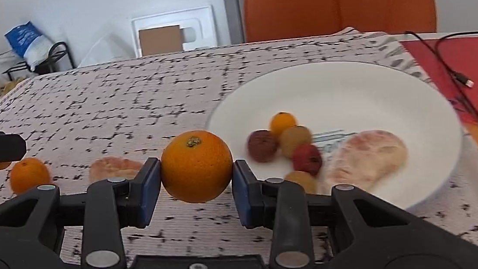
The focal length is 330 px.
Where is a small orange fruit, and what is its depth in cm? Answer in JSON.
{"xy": [197, 161], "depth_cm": 13.2}
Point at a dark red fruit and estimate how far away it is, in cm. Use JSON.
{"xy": [306, 157], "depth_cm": 22.3}
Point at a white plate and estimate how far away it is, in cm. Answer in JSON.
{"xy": [339, 100], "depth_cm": 29.6}
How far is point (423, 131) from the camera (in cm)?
21.8
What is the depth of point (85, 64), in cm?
175.1
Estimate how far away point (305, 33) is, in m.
0.704
